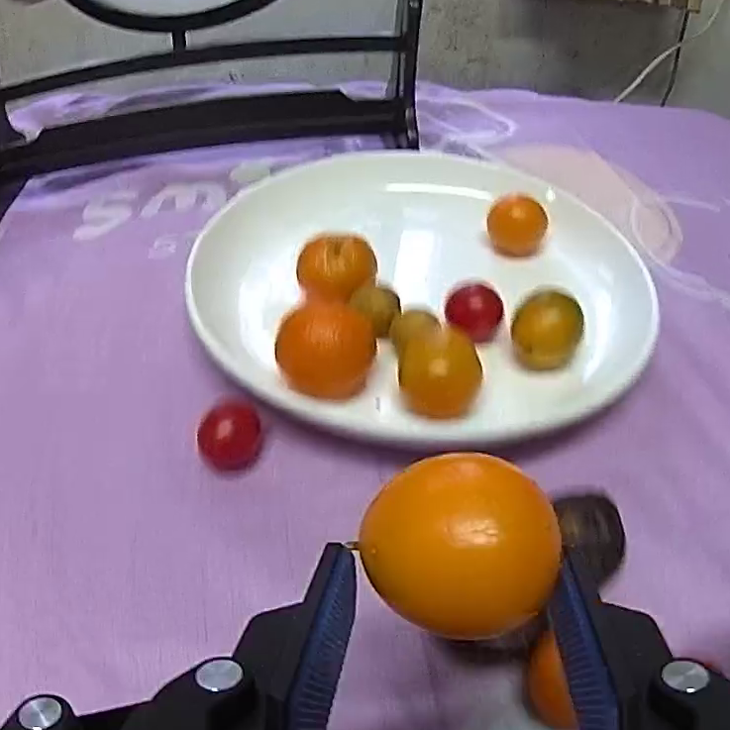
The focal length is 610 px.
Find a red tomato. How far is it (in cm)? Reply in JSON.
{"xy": [229, 436], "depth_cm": 24.4}
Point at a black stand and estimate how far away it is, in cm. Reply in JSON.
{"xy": [192, 127], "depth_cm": 40.3}
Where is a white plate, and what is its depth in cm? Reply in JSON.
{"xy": [608, 374], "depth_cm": 29.4}
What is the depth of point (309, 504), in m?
0.25
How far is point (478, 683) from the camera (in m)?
0.20
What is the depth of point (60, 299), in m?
0.31
